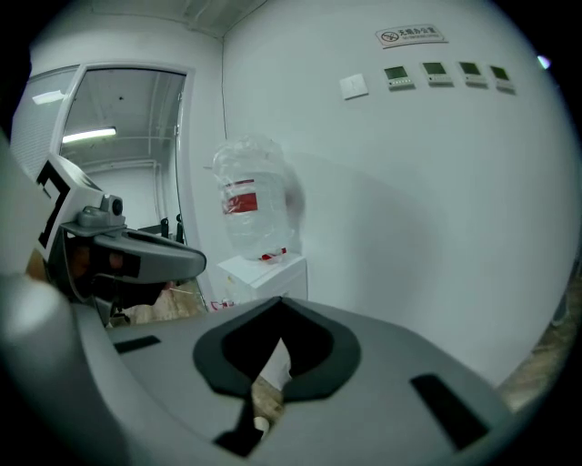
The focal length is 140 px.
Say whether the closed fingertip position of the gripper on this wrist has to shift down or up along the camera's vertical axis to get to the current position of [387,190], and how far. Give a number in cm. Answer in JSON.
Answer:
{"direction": "up", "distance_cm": 16.9}

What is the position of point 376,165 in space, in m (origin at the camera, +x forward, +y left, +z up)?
(0.326, -0.246, 0.189)

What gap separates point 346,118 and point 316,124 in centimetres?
10.6

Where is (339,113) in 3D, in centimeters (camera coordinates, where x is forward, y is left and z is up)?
(34.0, -16.3, 37.7)

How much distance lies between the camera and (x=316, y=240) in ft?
1.70

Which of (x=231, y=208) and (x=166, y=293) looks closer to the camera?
(x=231, y=208)

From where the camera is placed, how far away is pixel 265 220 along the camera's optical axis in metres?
0.44

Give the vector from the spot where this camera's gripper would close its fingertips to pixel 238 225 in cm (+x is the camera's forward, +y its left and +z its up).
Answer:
(34.3, 16.0, 7.8)

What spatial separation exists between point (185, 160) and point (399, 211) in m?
1.18

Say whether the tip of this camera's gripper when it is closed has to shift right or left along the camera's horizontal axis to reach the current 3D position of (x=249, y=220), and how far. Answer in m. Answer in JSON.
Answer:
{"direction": "left", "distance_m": 0.117}

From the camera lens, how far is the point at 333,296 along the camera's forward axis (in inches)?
20.45

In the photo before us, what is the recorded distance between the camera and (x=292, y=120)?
449 mm

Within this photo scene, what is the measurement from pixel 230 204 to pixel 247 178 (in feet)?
0.33

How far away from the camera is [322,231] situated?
1.616 feet

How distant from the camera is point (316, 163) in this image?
0.44 m

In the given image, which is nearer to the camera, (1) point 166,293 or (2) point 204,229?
(2) point 204,229

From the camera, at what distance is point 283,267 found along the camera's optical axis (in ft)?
1.57

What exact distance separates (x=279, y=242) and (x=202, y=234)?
2.317 ft

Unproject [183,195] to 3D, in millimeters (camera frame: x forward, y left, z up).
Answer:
(780, 705, 251)

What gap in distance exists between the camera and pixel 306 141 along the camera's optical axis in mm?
440

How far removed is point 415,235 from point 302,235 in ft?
1.27

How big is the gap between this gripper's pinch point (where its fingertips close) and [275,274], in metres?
0.35

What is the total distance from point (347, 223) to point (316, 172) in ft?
0.68

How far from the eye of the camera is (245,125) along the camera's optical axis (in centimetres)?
62.0

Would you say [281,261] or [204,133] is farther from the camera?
[204,133]

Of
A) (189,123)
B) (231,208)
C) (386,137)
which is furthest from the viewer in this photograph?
(189,123)

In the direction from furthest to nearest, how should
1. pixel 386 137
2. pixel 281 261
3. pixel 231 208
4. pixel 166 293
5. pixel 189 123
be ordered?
pixel 166 293 > pixel 189 123 > pixel 281 261 > pixel 231 208 > pixel 386 137
